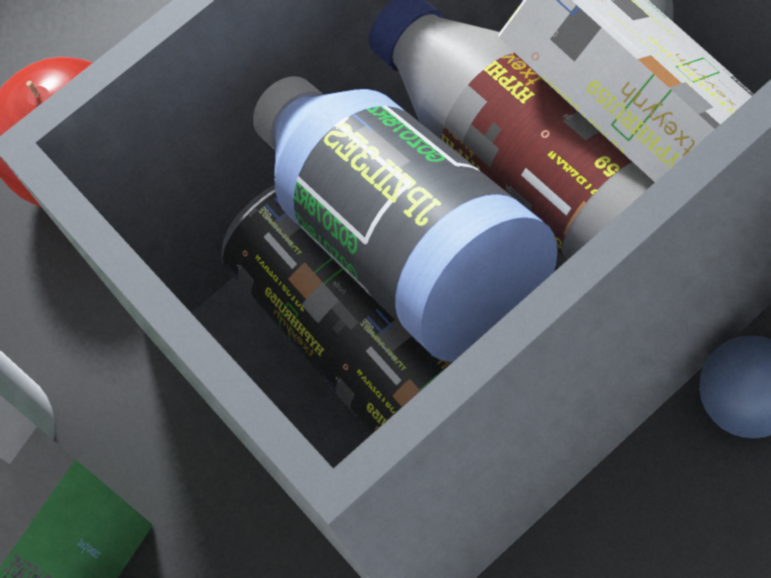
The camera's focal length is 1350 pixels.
depth of the bottle at pixel (403, 213) (mm): 465
the spot at pixel (162, 223) camera distance (mm): 584
the ball at pixel (739, 386) distance from lens (mm): 546
camera depth of the spot at pixel (43, 410) (mm): 627
est. distance the spot at pixel (589, 236) to the spot at pixel (541, 489) (mm): 119
sensor-to-spot at pixel (511, 38) distance (mm): 494
depth of the spot at pixel (467, 565) (mm): 551
camera-to-spot at pixel (541, 489) distance (mm): 550
